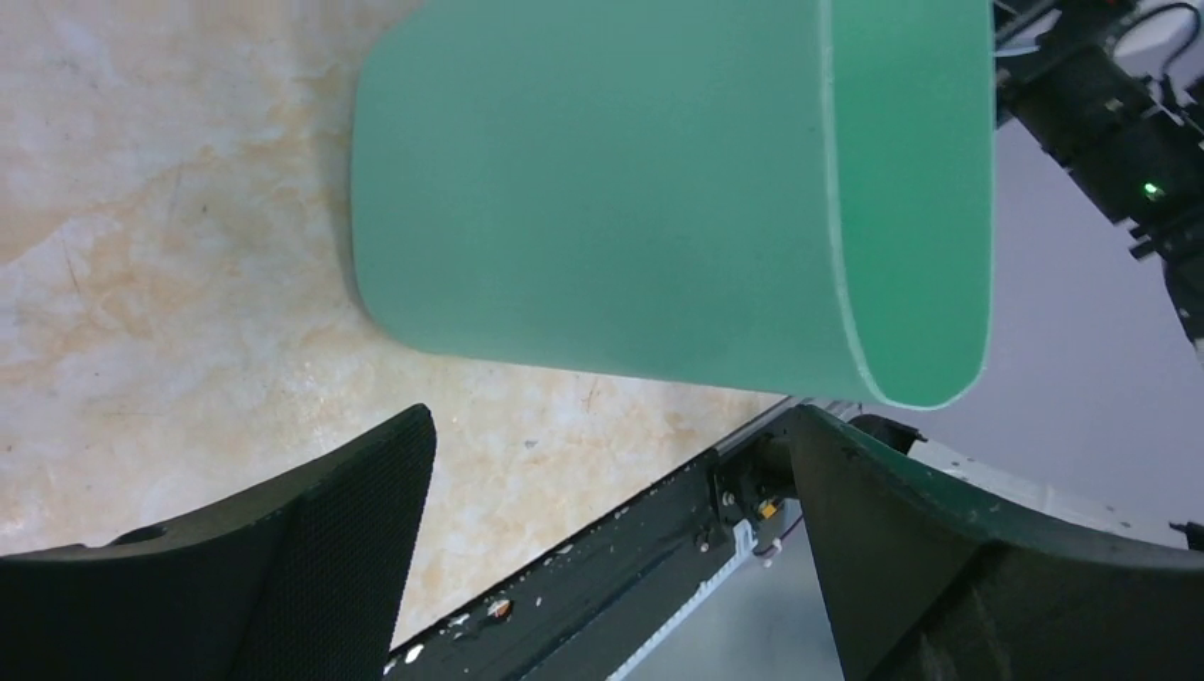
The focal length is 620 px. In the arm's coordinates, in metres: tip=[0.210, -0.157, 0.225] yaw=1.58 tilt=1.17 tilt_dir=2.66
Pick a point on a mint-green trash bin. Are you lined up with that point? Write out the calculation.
Mint-green trash bin: pixel (670, 180)
Going straight down, the gripper lands at: (273, 401)
Error right in the picture ~ 0.022 m
Error up in the picture ~ 0.065 m
Picture right, in the arm's axes = (cos(yaw), sin(yaw)) = (cos(1.58), sin(1.58)) = (-0.009, 1.000)
Picture up, in the arm's axes = (-sin(yaw), cos(yaw)) = (-1.000, -0.009)
Move = error right * picture right + error up * picture up = 0.022 * (-0.009, 1.000) + 0.065 * (-1.000, -0.009) = (-0.065, 0.021) m
Goal = tip + move = (0.210, -0.157) + (-0.065, 0.021) = (0.145, -0.136) m
Distance to move = sqrt((-0.065)**2 + 0.021**2) = 0.068 m
Lined up (within 0.02 m)? 0.068 >= 0.02, so no
